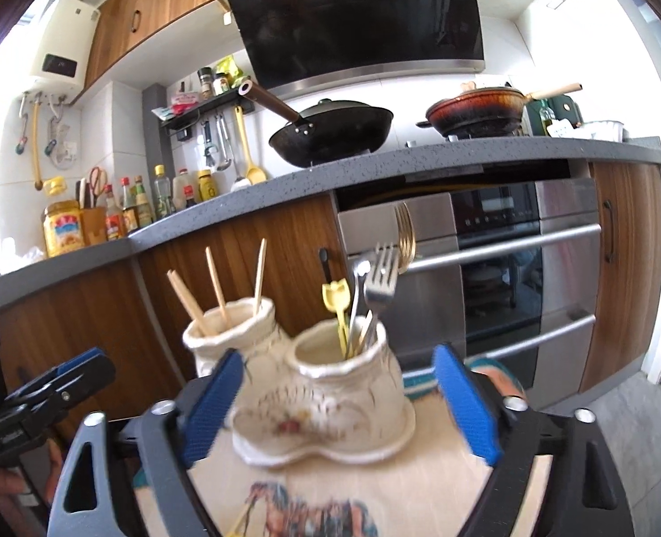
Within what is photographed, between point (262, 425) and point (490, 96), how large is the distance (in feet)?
2.602

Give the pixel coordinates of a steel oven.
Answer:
(519, 258)

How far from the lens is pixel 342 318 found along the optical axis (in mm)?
236

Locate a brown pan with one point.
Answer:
(474, 109)

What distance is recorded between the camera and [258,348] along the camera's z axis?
7.64 inches

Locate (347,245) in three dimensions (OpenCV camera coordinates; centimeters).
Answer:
(3.0, -3.9, 47.0)

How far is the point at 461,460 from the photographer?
17.1 cm

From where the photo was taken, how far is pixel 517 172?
1.519 ft

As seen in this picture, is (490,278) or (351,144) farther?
(351,144)

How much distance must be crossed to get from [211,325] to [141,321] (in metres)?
0.428

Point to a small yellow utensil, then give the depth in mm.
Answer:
(338, 299), 241 mm

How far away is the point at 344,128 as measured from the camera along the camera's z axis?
1.986ft

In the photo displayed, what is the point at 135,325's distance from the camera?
49.0 centimetres

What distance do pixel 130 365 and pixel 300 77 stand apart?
103.3 cm

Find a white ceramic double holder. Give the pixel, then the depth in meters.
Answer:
[322, 410], 0.179 meters

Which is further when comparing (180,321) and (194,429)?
(180,321)

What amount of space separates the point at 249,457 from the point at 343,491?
9.6 centimetres

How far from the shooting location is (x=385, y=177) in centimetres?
41.2

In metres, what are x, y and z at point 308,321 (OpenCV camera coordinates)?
(-0.041, 0.100, 0.511)

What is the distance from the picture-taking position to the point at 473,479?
0.147m

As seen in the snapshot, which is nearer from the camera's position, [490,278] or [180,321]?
[490,278]
